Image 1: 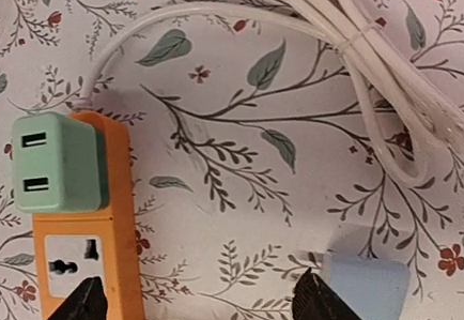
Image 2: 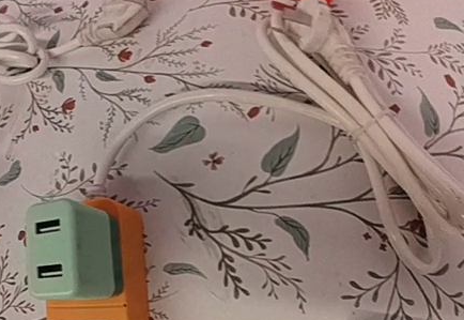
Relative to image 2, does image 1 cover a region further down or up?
Down.
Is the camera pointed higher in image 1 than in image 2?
No.
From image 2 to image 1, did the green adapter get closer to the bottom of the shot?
No.
